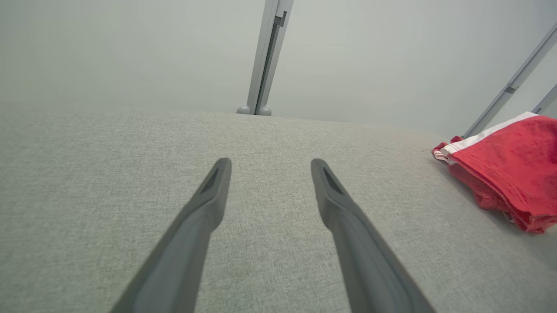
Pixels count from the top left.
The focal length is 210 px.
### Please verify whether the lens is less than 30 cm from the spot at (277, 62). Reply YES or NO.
NO

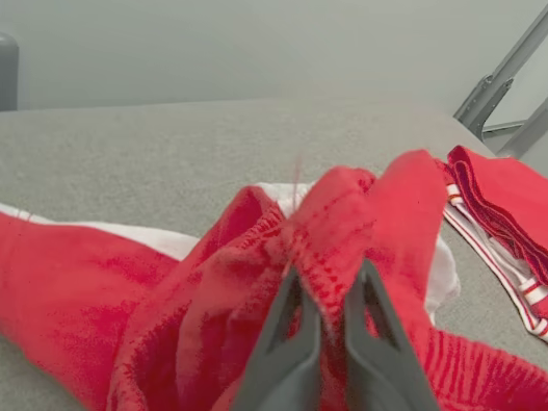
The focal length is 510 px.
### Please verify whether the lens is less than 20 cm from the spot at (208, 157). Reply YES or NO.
NO

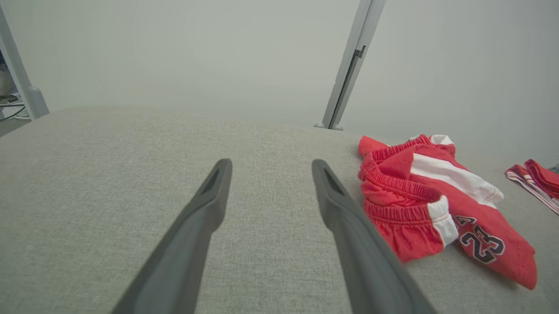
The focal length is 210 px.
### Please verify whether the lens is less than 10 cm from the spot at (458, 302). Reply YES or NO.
NO

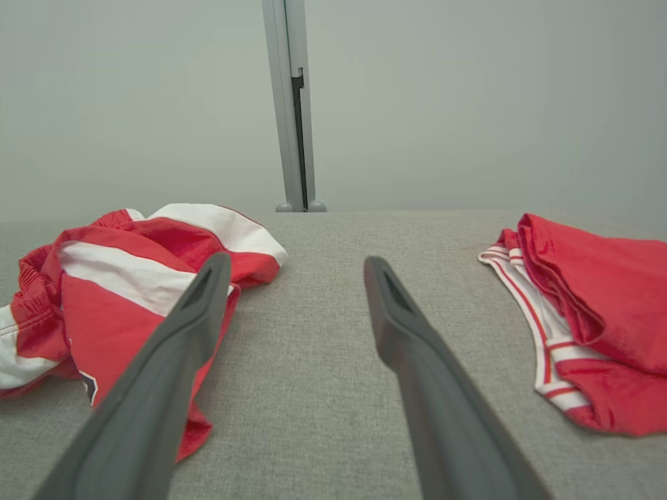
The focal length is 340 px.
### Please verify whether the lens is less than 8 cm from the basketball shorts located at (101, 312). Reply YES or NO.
NO

